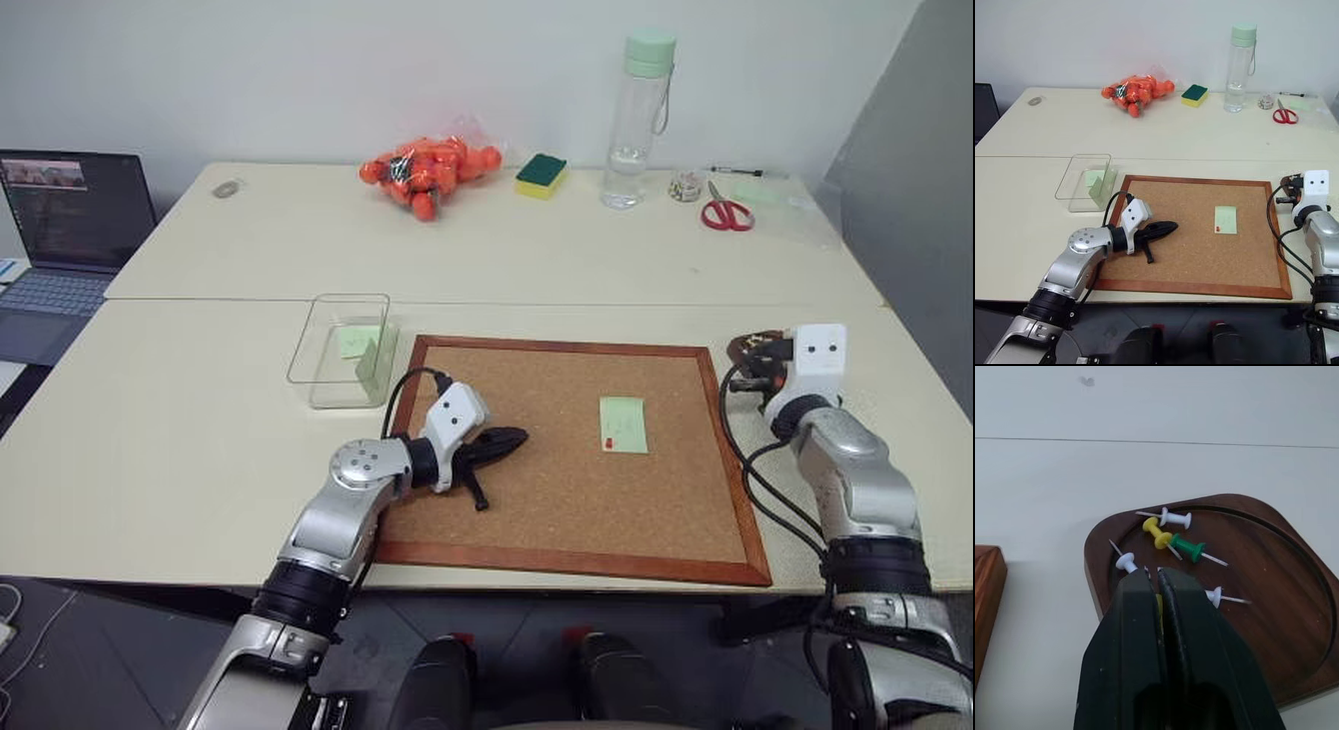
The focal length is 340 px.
From where the picture was taken, the dark brown tray seen at column 1297, row 626 is about 15cm away.
The camera's distance to the surface at column 1181, row 504 comes out to 19cm.
Between the surface at column 1138, row 540 and the surface at column 1233, row 499, the more distant from the lens is the surface at column 1233, row 499.
Given the surface at column 1098, row 559 and the surface at column 1237, row 636, the farther one from the lens is the surface at column 1098, row 559.
The surface at column 1255, row 597 appears at a camera distance of 16cm.
The camera is separated from the surface at column 1317, row 702 by 14cm.
The Euclidean distance from the dark brown tray seen at column 1297, row 626 to the surface at column 1098, row 559 measures 9cm.
